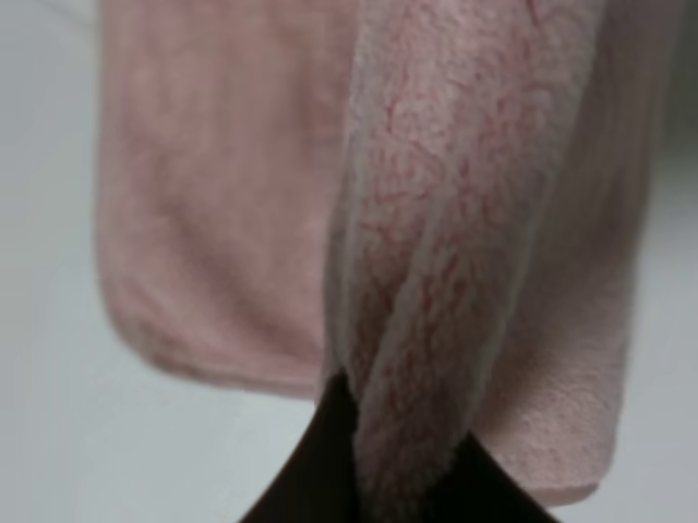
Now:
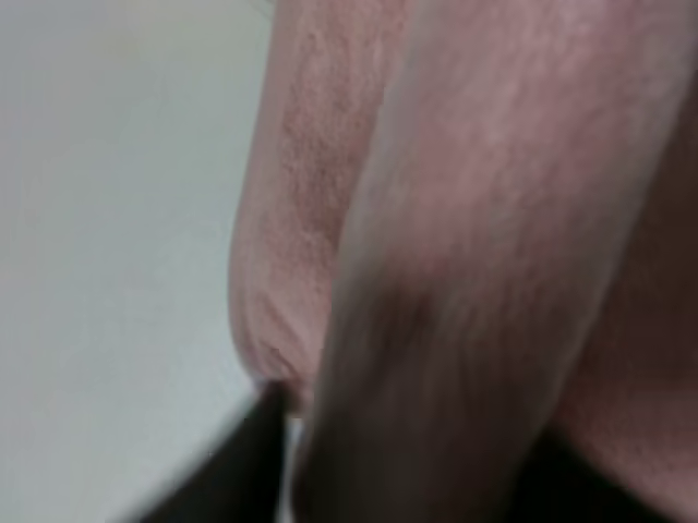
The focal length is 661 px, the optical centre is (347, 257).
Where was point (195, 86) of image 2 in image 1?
[45, 81]
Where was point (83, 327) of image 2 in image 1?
out of view
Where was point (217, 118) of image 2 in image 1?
[67, 107]
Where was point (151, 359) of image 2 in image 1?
[36, 323]
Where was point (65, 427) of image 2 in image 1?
out of view
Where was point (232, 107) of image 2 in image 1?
[79, 96]
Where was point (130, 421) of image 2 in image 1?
[25, 379]
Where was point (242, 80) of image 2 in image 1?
[84, 72]
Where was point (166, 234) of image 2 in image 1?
[35, 213]
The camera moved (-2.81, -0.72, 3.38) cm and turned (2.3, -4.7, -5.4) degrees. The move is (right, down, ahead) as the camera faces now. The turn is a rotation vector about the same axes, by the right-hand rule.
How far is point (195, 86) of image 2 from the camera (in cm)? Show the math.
Match in image 1: (45, 81)
Lens distortion: small
With the camera's turn undone = (45, 81) rotated by (-2.3, 4.7, 5.4) degrees = (127, 90)
Shift in x = 127 - 195 = -68 px
Pixels from centre = 127 - 347 = -220 px
Depth = (focal length · move right - pixels from centre · move ahead) / shift = (661 · (-2.81) - (-220) · 3.38) / (-68) = (-1857.41 - (-743.6)) / (-68) = -1113.81 / (-68) = 16.4 cm
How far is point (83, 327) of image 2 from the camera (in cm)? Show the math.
Match in image 1: out of view, so can't triangulate
Depth ≈ 19.1 cm
